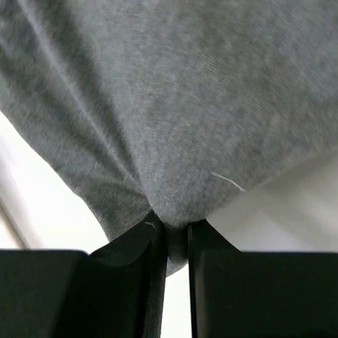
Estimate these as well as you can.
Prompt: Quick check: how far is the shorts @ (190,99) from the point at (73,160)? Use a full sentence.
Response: As the crow flies, the shorts @ (190,99) to the point at (73,160) is 10.0 cm.

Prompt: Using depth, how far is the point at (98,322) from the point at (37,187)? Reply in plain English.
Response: Straight-line distance, the point at (98,322) to the point at (37,187): 32.9 cm.

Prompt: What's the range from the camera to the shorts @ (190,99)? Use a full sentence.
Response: The distance from the camera to the shorts @ (190,99) is 12.4 cm.

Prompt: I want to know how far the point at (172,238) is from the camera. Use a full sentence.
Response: The camera sees the point at (172,238) at a depth of 11.5 cm.

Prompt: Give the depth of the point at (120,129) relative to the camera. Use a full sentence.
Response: Seen from the camera, the point at (120,129) lies at a depth of 15.5 cm.

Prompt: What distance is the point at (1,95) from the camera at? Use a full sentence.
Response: The z-distance from the camera to the point at (1,95) is 21.4 cm.

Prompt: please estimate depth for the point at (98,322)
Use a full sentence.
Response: As far as I can tell, the point at (98,322) is 4.8 cm from the camera.

